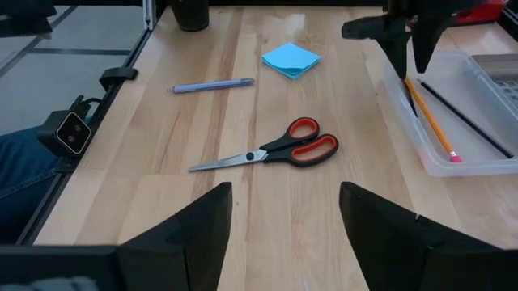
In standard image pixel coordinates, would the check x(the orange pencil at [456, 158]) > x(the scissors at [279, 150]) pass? yes
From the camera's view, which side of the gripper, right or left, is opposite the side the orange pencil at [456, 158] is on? left
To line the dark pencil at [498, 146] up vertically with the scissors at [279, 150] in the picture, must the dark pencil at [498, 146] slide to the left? yes
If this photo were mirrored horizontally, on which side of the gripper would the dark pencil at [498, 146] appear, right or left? left
